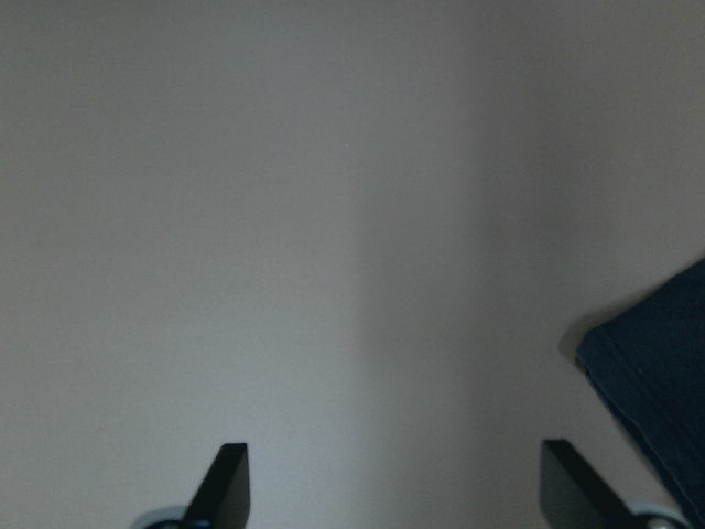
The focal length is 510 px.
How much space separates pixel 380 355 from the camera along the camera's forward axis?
0.30 metres

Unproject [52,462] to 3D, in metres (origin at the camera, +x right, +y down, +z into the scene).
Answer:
(-0.174, 0.113, 0.295)

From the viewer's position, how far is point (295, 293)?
0.987ft

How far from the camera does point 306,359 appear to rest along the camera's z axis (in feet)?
0.97

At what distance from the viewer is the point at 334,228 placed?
30.4 centimetres

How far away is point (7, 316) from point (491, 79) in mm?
327

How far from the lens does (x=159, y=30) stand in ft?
1.05

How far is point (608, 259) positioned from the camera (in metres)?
0.32

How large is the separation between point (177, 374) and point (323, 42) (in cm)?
21.8

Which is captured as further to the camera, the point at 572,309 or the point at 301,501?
the point at 572,309

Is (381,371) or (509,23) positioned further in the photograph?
(509,23)

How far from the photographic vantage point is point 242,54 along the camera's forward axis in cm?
31.7

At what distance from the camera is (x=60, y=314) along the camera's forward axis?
30.3 centimetres

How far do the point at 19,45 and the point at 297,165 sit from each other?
19.4 cm

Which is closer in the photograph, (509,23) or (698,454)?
(698,454)

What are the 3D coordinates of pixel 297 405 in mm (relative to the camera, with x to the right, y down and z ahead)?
(-32, 79, 294)

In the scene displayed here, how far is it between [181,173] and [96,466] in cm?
17.7

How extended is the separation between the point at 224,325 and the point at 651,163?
286mm

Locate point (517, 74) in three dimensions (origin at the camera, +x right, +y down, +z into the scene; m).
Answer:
(0.103, -0.122, 0.323)

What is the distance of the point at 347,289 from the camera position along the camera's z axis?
0.30 meters

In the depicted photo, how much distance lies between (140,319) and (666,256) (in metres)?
0.33
